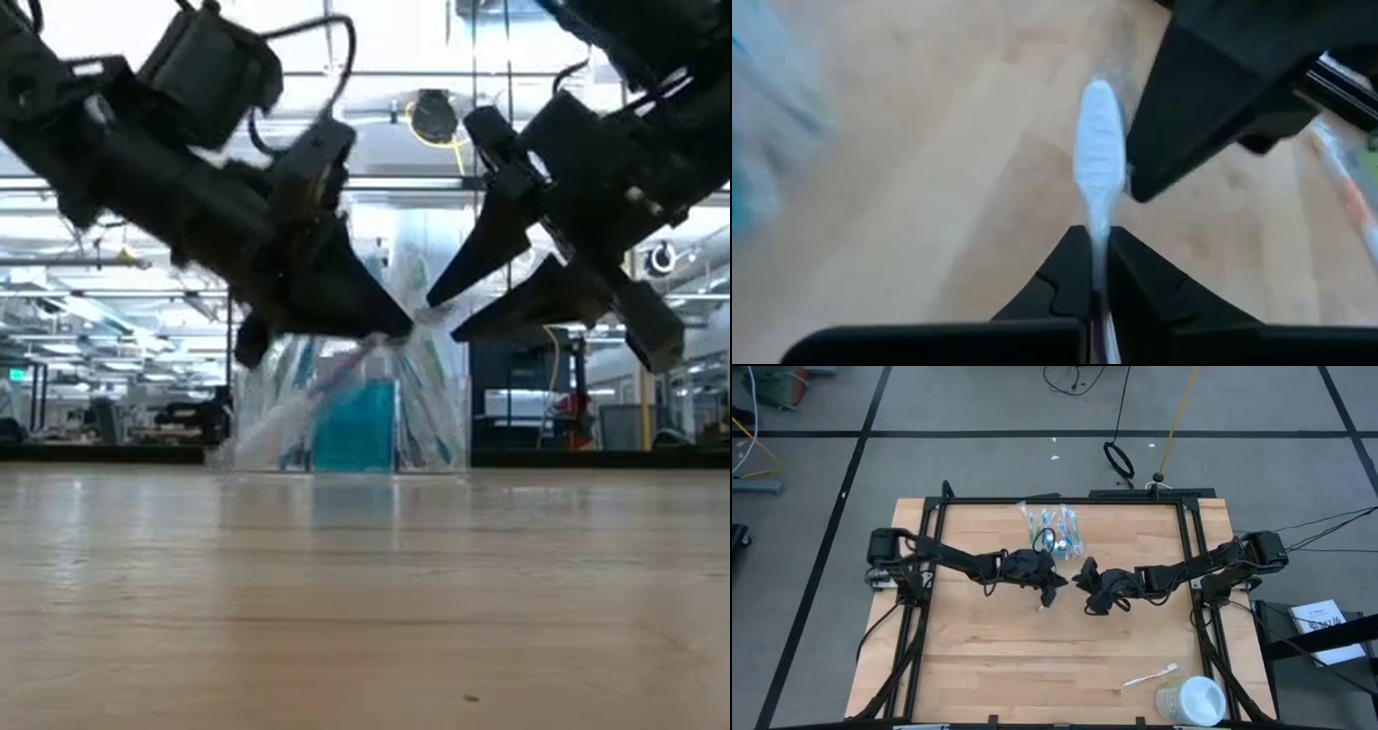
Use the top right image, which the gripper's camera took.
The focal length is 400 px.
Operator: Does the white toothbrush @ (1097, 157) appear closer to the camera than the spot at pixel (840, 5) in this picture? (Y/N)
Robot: Y
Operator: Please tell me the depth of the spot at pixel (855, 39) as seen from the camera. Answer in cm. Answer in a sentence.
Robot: In camera coordinates, the spot at pixel (855, 39) has a depth of 23.6 centimeters.
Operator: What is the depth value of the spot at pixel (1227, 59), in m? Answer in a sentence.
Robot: The spot at pixel (1227, 59) appears at a camera distance of 0.096 meters.
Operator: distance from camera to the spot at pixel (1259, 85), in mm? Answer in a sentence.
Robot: The distance from the camera to the spot at pixel (1259, 85) is 95 millimeters.
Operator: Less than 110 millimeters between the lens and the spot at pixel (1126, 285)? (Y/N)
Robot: Y
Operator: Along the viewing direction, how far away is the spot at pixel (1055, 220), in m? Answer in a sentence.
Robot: Along the camera's viewing axis, the spot at pixel (1055, 220) is 0.220 meters out.
